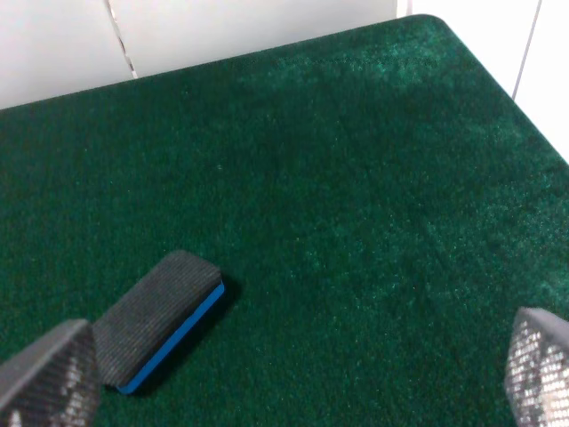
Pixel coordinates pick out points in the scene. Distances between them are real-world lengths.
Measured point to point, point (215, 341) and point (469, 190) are 25.6cm apart.
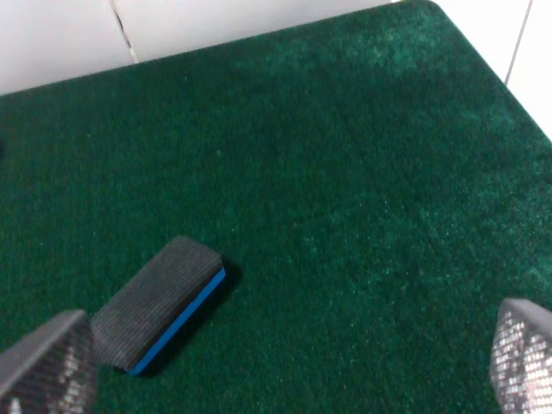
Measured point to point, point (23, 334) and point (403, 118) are 40.3cm apart.
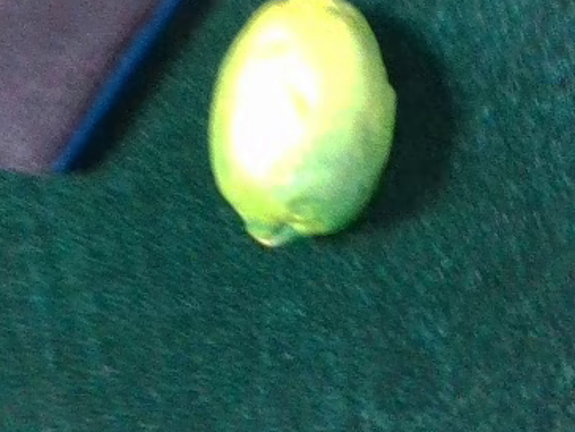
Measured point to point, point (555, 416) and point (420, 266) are 7.3cm apart.
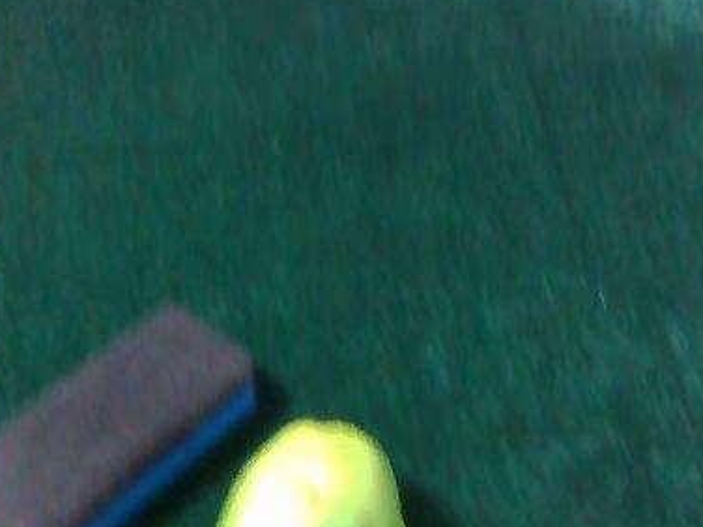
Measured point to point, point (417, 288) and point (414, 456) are 8.4cm apart.
